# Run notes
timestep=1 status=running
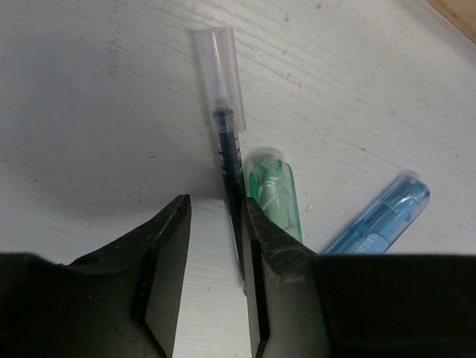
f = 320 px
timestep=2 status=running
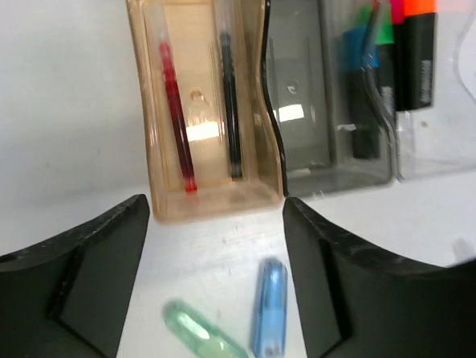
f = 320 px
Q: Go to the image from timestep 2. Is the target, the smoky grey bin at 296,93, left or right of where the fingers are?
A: right
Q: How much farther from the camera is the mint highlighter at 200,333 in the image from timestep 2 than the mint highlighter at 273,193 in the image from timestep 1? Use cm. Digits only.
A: 10.4
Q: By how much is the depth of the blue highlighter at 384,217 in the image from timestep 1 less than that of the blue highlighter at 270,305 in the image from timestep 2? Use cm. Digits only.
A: 8.9
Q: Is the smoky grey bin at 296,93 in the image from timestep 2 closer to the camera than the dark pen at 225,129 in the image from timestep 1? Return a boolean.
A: false
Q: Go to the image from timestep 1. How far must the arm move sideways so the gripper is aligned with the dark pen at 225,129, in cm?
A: right 0.5
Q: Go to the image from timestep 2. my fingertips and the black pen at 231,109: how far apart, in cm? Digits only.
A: 11.2
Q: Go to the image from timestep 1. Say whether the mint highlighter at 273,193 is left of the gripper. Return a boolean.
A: false
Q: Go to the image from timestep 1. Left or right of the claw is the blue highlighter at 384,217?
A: right
